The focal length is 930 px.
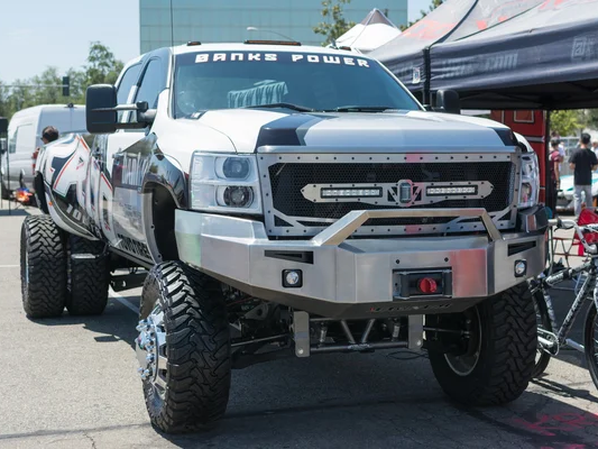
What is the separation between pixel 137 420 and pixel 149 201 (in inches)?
49.4

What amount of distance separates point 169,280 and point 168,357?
427 millimetres

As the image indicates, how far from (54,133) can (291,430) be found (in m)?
9.67

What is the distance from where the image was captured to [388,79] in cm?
634

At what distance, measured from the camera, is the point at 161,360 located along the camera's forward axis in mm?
4658

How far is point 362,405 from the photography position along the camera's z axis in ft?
18.1

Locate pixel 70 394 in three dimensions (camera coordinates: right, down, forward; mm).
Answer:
(-1423, 1057, 5798)

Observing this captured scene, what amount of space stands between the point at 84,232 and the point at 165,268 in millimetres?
3057

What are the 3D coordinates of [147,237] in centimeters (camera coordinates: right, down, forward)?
(-90, 8, 556)

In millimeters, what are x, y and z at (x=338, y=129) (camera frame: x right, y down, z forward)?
(191, -460, 4510)

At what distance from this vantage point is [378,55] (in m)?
10.2

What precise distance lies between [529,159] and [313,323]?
144 cm

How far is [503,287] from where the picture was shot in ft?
15.0

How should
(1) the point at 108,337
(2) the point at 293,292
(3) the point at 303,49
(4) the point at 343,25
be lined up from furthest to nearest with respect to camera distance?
(4) the point at 343,25 → (1) the point at 108,337 → (3) the point at 303,49 → (2) the point at 293,292

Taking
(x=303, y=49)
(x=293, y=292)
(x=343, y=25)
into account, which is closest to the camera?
(x=293, y=292)

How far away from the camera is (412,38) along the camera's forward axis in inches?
382

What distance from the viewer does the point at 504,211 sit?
4822 mm

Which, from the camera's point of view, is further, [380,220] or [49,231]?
[49,231]

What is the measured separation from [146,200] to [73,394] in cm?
134

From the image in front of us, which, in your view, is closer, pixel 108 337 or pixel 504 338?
pixel 504 338

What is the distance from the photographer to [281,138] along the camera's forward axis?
4.40 m

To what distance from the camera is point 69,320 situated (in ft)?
27.5

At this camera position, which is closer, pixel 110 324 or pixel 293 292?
pixel 293 292
